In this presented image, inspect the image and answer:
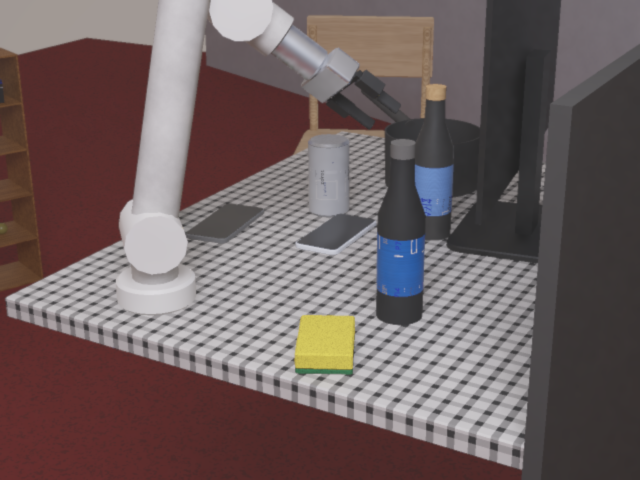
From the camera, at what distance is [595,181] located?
102.3cm

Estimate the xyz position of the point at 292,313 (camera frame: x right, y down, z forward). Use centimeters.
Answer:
(-3.6, 9.5, 135.1)

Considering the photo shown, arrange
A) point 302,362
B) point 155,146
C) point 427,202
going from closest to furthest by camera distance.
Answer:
point 302,362, point 155,146, point 427,202

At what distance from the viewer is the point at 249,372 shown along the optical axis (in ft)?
4.005

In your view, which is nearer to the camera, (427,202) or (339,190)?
(427,202)

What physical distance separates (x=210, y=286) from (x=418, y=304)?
298mm

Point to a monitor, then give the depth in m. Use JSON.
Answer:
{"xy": [512, 129], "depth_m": 1.460}

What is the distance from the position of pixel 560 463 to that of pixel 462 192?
72.9 cm

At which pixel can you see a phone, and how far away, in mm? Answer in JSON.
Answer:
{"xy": [335, 234], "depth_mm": 1586}

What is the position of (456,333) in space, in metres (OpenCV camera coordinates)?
(0.170, 0.116, 1.295)

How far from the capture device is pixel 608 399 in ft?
4.161

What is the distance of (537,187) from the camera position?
156.8 centimetres

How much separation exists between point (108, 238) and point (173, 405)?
127.8cm

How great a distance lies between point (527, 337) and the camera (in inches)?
50.53

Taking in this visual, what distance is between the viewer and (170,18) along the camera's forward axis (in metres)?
1.240

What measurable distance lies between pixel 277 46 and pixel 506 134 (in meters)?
0.341

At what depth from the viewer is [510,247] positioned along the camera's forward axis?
1.528 m

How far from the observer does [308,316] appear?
1.282m

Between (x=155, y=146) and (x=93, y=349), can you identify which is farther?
(x=93, y=349)
